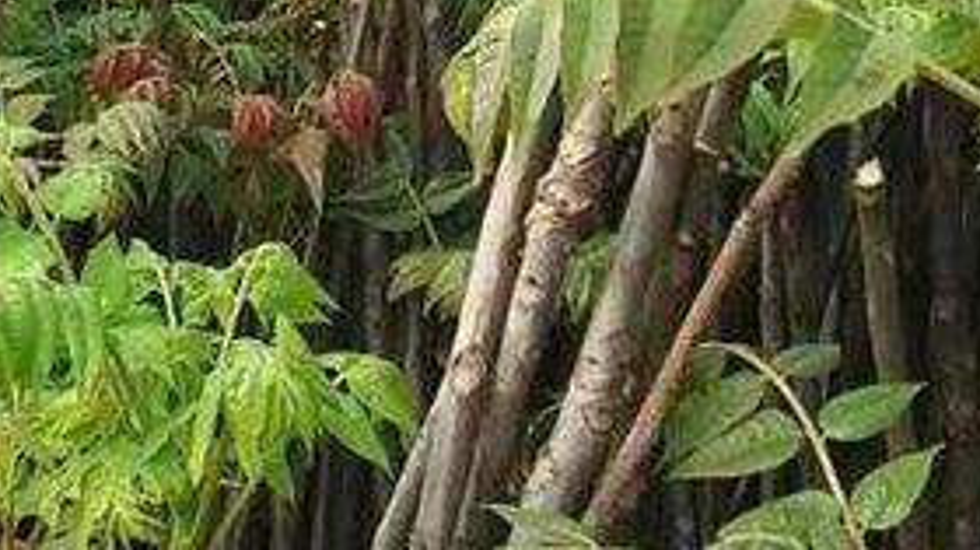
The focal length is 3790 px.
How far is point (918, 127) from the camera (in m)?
2.747
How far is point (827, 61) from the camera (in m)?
2.080
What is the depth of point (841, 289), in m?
2.822
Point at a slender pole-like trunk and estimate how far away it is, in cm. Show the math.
Pixel: (617, 317)
Edges: (558, 509), (691, 96)
Apparent size = √((691 - 558)² + (509 - 96)²) = 434 px
Physical size ≈ 28.0 cm
Distance from the camera = focal length · physical size / apparent size = 3790 · 28.0 / 434 = 244.5 cm
